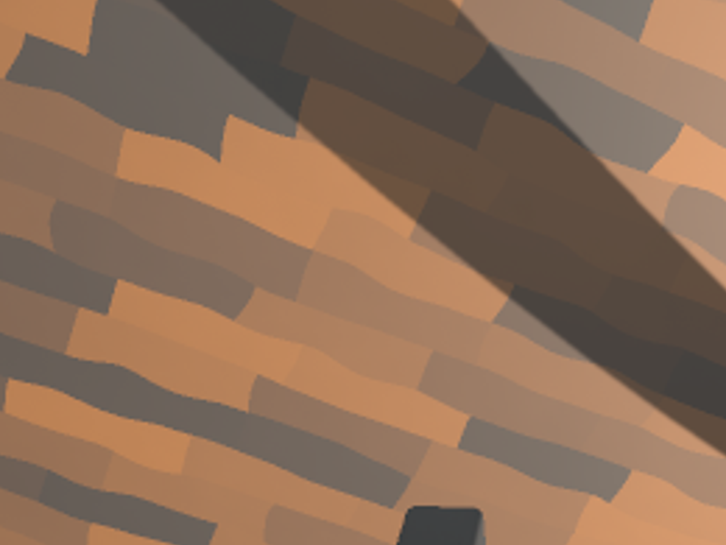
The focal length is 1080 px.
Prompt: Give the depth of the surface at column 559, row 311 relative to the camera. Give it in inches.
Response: about 18.3 inches

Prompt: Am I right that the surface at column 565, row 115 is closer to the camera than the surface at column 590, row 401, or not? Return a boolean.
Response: true

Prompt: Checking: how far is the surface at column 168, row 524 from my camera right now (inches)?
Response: about 23.1 inches

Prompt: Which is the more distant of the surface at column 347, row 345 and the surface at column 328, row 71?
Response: the surface at column 347, row 345

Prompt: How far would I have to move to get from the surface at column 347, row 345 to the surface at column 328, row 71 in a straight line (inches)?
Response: about 5.1 inches

